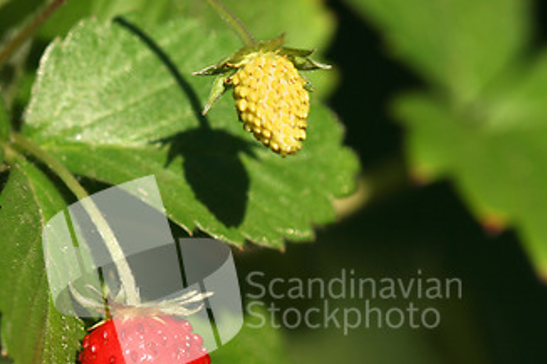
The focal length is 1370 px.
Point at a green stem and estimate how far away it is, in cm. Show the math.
Location: (89, 212)
Opposite edges: (17, 133), (140, 302)
Apparent size = √((140 - 17)² + (302 - 133)²) = 209 px
Actual size ≈ 1.7 cm
Distance from the camera = focal length · actual size / apparent size = 1370 · 1.7 / 209 = 11.1 cm
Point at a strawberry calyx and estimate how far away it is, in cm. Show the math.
Location: (247, 56)
Opposite edges: (193, 74), (314, 51)
Apparent size = √((314 - 193)² + (74 - 51)²) = 123 px
Actual size ≈ 1.0 cm
Distance from the camera = focal length · actual size / apparent size = 1370 · 1.0 / 123 = 11.1 cm
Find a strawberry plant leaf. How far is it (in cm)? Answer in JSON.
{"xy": [37, 348], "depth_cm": 10.7}
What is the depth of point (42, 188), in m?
0.115
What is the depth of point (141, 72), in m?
0.129
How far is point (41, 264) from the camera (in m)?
0.110
